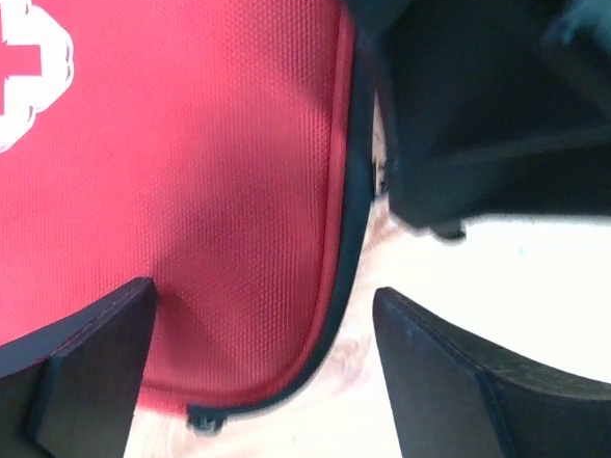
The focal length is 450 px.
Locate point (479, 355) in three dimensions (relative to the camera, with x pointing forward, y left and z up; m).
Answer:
(0.090, -0.034, -0.025)

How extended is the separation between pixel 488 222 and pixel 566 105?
0.494 feet

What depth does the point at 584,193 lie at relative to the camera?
0.310 ft

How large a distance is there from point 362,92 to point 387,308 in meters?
0.064

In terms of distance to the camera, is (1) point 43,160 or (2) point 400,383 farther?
(1) point 43,160

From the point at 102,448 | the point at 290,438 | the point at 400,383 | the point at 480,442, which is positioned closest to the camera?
the point at 480,442

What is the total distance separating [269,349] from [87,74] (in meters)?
0.105

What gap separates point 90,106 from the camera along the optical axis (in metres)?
0.139

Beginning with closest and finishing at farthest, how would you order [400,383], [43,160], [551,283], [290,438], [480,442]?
[480,442], [400,383], [43,160], [551,283], [290,438]

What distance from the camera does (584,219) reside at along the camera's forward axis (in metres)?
0.096

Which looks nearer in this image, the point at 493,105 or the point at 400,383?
the point at 493,105

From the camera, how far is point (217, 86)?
134 millimetres

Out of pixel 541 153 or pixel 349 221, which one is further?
pixel 349 221

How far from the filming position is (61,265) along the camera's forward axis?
0.479 feet

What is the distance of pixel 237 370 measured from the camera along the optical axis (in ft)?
0.471

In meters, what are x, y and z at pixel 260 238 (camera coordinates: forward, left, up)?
(0.139, 0.014, -0.003)

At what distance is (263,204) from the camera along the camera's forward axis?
5.41 inches

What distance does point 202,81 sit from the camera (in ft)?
0.439

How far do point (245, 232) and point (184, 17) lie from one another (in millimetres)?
67

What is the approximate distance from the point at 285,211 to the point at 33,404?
8.5 cm

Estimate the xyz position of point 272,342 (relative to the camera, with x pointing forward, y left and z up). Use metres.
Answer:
(0.141, 0.011, -0.036)

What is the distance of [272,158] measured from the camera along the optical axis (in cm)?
13.5
